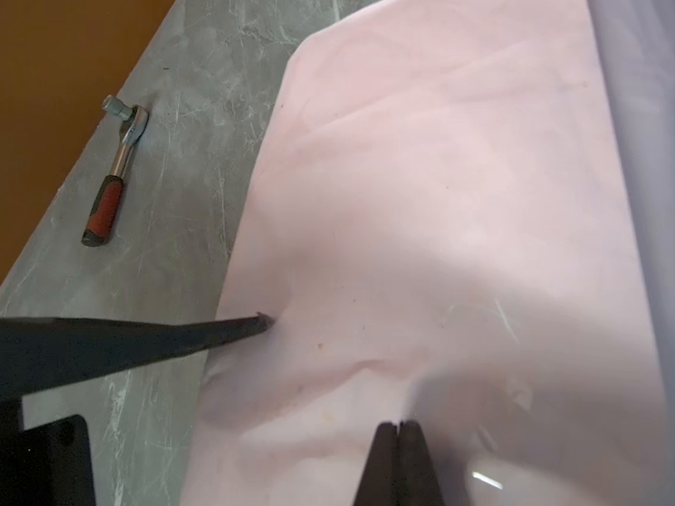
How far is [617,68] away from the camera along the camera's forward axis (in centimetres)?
9.2

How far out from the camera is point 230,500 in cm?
11.9

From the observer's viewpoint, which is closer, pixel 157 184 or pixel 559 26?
pixel 559 26

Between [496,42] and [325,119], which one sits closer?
[496,42]

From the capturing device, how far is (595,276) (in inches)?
3.20

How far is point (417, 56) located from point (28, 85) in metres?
0.582

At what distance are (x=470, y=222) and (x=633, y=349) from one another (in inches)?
1.79

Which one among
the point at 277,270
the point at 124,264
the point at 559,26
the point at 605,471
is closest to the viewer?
the point at 605,471

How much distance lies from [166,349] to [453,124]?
102 mm

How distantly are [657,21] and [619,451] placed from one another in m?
0.106

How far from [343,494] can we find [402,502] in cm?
3.4

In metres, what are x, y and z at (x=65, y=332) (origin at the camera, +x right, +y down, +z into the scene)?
(-0.067, 0.018, 0.116)

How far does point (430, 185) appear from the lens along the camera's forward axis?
0.115 m

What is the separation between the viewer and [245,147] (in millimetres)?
331

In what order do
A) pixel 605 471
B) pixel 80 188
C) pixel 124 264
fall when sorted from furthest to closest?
pixel 80 188 → pixel 124 264 → pixel 605 471

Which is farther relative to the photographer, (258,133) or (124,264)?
(124,264)

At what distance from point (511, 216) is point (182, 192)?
0.324m

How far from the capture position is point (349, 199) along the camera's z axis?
133 mm

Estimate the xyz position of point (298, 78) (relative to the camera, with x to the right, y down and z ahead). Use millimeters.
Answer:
(-16, -73, 178)

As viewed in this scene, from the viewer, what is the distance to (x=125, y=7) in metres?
0.561

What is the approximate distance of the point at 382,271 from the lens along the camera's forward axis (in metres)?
0.119

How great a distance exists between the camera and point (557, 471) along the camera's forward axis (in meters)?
0.078

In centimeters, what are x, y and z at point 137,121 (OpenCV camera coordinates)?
(-20.7, -13.3, 45.3)
